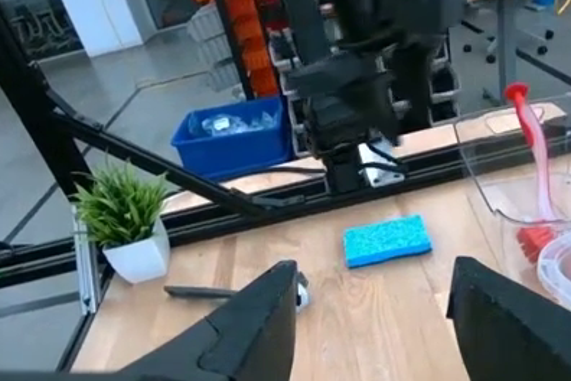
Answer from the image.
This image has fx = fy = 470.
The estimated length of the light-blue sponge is 101 mm.
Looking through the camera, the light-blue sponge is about 573 mm away.
